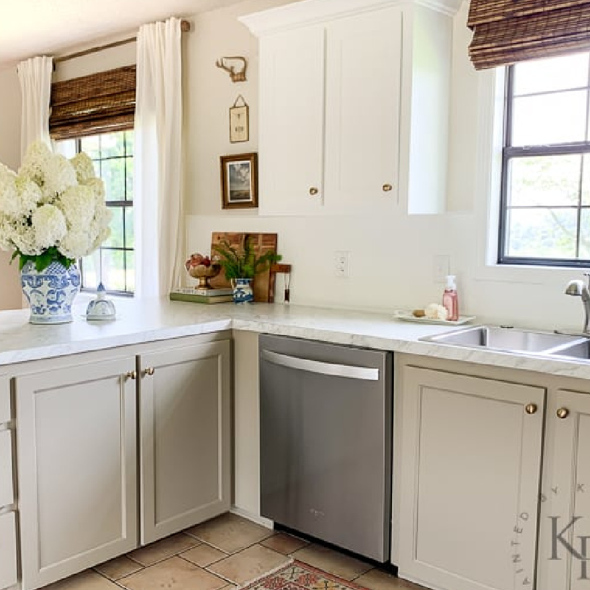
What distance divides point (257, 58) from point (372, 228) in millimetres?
1095

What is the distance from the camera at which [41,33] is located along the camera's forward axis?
4208 millimetres

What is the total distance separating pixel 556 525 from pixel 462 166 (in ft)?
4.58

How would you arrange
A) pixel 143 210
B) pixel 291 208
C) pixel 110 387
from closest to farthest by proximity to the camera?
pixel 110 387
pixel 291 208
pixel 143 210

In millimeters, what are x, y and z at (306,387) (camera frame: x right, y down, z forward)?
(42, 339, 2614)

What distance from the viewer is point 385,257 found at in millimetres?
3064

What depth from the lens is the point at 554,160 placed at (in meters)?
2.69

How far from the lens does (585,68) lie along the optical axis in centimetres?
259

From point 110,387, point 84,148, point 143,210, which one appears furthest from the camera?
point 84,148

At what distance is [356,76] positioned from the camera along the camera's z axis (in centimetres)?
274

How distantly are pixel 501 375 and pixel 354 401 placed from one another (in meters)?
0.54

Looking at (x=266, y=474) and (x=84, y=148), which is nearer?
(x=266, y=474)

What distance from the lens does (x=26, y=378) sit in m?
2.21

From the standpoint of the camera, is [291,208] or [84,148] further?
[84,148]

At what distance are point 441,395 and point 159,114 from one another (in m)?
2.40

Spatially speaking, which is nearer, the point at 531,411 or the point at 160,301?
the point at 531,411

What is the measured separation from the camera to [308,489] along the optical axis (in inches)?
104

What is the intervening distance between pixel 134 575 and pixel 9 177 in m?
1.48

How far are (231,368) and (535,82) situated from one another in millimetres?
1611

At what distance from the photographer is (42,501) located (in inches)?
90.4

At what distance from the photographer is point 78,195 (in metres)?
2.60

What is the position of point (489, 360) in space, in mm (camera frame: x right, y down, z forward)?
(576, 193, 2122)

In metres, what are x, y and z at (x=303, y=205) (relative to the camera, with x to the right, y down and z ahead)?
(0.03, -0.37, 2.96)
